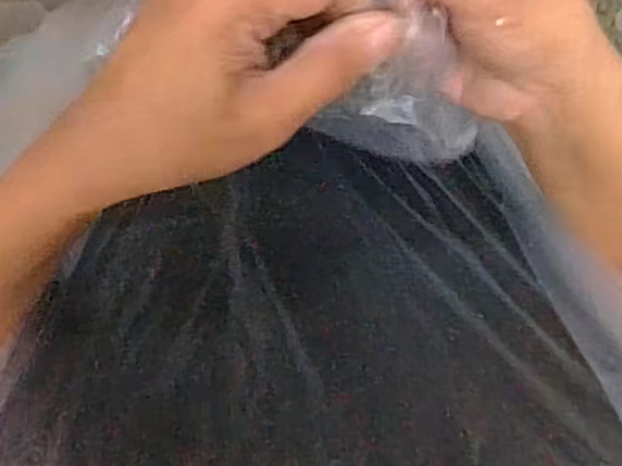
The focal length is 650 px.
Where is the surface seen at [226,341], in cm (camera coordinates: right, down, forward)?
(-3.7, 4.4, 28.1)

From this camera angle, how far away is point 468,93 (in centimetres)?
25.6

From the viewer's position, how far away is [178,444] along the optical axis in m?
0.242

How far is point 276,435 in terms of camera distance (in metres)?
0.244

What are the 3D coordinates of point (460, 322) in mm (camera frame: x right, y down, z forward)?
(60, 34, 285)

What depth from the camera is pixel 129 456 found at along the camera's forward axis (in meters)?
0.240

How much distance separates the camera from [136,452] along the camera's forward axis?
0.241 m

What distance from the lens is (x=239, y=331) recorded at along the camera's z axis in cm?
28.5

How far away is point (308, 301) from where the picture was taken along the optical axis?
0.975 ft

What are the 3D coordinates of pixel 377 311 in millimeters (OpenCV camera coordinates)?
(27, 31, 292)

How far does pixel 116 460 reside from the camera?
0.784 feet

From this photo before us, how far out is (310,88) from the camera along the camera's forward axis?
0.199 m
